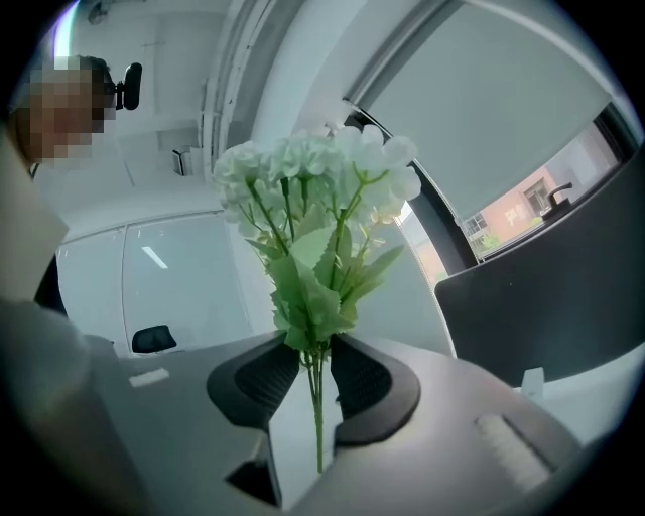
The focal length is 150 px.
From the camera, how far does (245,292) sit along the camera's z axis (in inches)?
52.20

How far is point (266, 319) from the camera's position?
1304 mm

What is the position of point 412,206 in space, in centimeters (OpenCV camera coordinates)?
(32.0, -17.5, 46.9)

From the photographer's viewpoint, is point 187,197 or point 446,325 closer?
point 446,325

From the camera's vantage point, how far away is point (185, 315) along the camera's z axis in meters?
1.011

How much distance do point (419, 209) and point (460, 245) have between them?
0.177 m

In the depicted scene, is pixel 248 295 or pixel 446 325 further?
pixel 248 295

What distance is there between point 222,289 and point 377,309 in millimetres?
1340

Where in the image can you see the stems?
[316, 398]

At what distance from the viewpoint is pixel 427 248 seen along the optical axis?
1.502 ft

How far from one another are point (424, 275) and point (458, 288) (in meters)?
0.242

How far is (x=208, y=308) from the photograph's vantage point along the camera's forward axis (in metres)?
1.133

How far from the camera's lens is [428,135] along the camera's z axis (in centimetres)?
32.5

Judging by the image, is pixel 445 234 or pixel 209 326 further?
pixel 209 326

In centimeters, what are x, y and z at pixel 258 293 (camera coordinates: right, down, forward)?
(-59.5, 35.8, 137.3)

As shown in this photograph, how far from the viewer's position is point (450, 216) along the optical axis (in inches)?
15.01

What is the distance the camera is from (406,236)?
434mm

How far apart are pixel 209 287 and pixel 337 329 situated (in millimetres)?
1546
